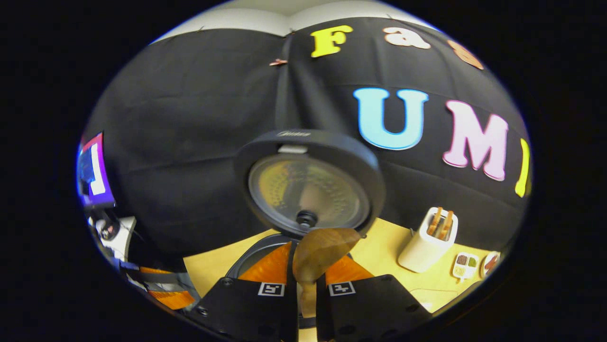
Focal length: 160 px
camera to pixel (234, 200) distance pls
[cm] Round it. 98 cm
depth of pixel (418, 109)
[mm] 451 mm
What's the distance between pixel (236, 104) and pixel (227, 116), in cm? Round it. 10 cm
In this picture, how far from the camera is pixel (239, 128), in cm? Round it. 77 cm
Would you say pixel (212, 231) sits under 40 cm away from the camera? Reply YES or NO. NO
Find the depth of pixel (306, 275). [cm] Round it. 8 cm
